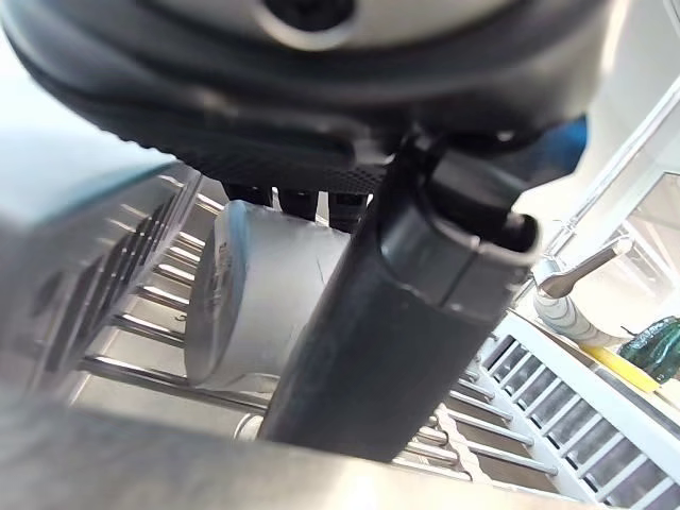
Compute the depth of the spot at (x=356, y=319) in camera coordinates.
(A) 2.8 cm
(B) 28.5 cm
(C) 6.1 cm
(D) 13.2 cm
(C)
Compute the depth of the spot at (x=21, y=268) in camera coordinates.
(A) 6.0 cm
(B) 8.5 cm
(B)
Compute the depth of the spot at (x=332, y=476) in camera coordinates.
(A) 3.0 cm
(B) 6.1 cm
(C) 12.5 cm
(B)
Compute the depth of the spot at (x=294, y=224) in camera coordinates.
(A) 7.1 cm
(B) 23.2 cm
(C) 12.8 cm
(C)
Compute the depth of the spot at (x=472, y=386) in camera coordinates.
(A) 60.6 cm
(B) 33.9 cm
(B)
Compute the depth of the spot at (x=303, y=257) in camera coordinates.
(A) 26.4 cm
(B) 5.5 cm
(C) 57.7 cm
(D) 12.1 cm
(D)
